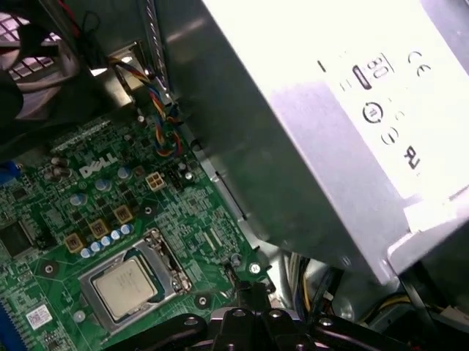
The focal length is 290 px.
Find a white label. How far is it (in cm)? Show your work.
Pixel: (39, 317)
Endpoints: (34, 309), (43, 325)
Apparent span = √((43 - 34)² + (325 - 309)²) = 18 px
Actual span ≈ 1.2 cm
Depth = focal length · actual span / apparent span = 290 · 1.2 / 18 = 19.3 cm
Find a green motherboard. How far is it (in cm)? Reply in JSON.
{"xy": [100, 180], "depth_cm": 19.8}
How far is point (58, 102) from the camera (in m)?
0.15
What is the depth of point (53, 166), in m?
0.20
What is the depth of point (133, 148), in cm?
21.2
